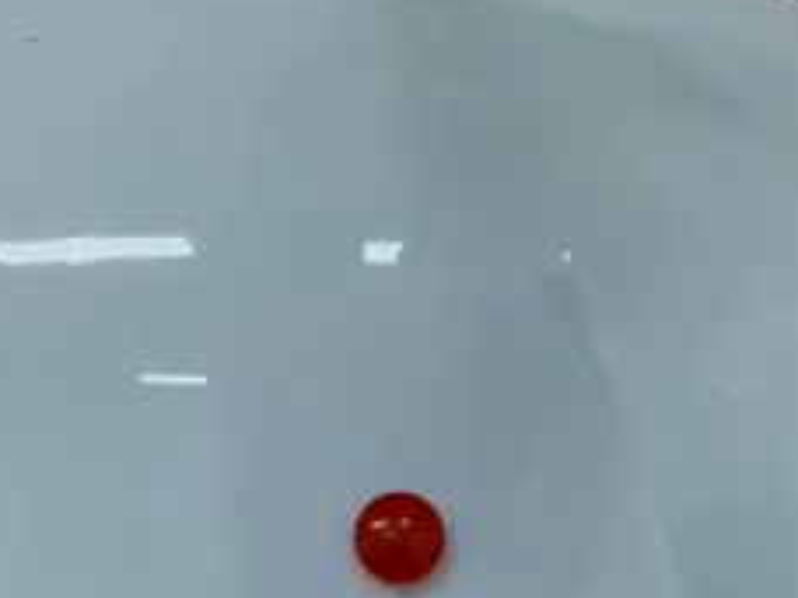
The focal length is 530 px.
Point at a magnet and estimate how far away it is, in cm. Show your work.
Pixel: (400, 536)
Endpoints: (400, 491), (400, 589)
Span in pixels = 589 - 491 = 98 px
Actual span: about 3.2 cm
Distance from the camera = focal length * actual span / span in pixels = 530 * 3.2 / 98 = 17.3 cm
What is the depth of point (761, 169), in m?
0.250
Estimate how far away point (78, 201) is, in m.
0.191
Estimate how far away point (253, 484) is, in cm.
17.3
